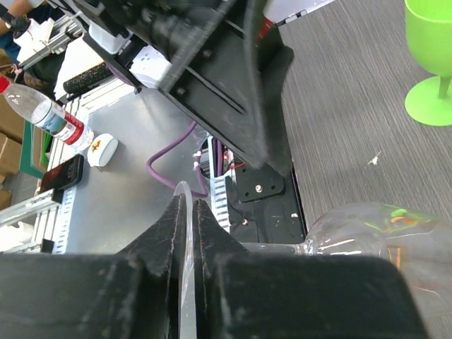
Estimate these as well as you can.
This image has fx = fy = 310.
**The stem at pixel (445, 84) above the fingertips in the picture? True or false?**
true

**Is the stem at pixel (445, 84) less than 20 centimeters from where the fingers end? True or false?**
false

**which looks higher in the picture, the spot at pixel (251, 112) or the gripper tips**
the spot at pixel (251, 112)

